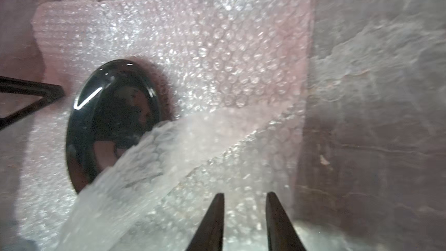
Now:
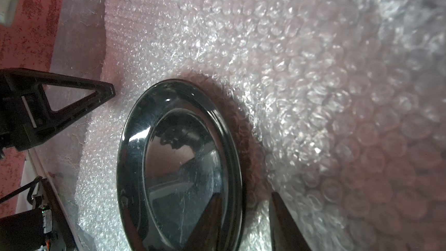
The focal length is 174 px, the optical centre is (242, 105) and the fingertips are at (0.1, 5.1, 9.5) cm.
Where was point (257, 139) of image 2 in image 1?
[170, 82]
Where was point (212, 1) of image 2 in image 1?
[129, 6]
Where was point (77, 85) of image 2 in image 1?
[25, 92]
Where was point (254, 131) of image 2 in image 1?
[168, 79]
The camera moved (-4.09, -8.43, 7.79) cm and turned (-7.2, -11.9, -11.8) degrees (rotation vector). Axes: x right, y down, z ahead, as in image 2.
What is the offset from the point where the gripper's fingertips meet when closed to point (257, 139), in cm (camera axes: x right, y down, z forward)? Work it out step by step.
Match in image 1: (170, 82)
Lens distortion: small
With the camera's turn undone = (170, 82) rotated by (7.2, 11.9, 11.8) degrees = (216, 51)
Parallax in y = 51 - 139 = -88 px
Pixels from centre = 51 - 105 = -54 px
Depth = (focal length × move down - pixels from centre × move ahead) / parallax = (174 × (-8.43) - (-54) × 7.79) / (-88) = (-1466.82 - (-420.66)) / (-88) = -1046.16 / (-88) = 11.9 cm
Right of the camera = (x - centre x) × depth / focal length = (257 - 242) × 11.9 / 174 = 1.0 cm
Down from the camera = (y - centre y) × depth / focal length = (139 - 105) × 11.9 / 174 = 2.3 cm
From the fingertips = (right, down, depth) - fingertips = (1.0, 2.3, 11.9) - (0.1, 5.1, 9.5) = (0.9, -2.8, 2.4) cm
Between the fingers? no
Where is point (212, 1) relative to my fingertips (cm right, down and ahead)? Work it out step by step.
Match in image 1: (129, 6)
Lens distortion: small, but non-square pixels can throw off triangulation
Depth by eye ≈ 15.2 cm
Right of the camera ≈ -2.6 cm
Down from the camera ≈ -8.5 cm
From the fingertips = (right, down, depth) - fingertips = (-2.6, -8.5, 15.2) - (0.1, 5.1, 9.5) = (-2.7, -13.6, 5.7) cm
Between the fingers? no
